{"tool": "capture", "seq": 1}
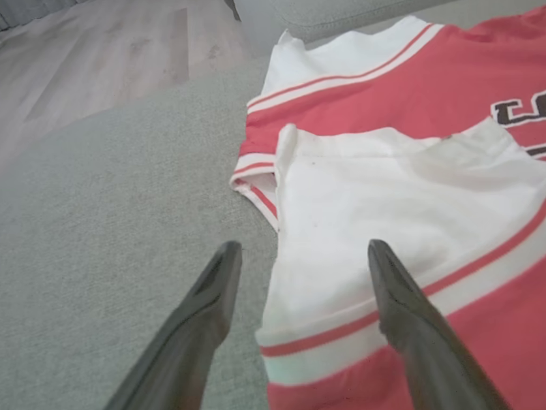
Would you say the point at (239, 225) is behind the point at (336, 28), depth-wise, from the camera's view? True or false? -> false
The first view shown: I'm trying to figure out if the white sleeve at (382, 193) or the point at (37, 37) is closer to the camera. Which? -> the white sleeve at (382, 193)
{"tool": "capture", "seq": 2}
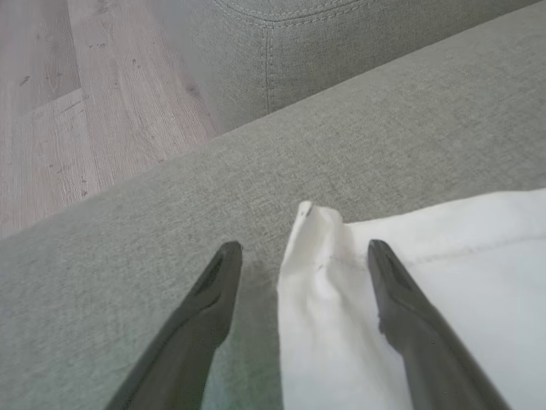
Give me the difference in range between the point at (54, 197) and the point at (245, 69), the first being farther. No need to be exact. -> 39 cm
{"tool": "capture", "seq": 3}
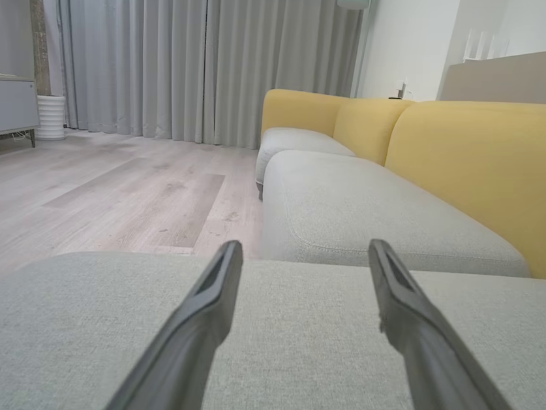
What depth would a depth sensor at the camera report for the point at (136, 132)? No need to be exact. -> 361 cm
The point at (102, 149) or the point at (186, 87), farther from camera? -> the point at (186, 87)
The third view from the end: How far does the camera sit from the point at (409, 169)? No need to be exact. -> 15 cm
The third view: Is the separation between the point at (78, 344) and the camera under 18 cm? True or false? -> false
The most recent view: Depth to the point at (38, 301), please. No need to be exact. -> 32 cm
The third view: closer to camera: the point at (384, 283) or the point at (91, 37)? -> the point at (384, 283)
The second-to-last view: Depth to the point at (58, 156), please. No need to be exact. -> 72 cm
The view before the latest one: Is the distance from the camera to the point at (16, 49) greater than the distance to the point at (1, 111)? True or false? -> true
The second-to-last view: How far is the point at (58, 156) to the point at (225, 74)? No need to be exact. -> 60 cm
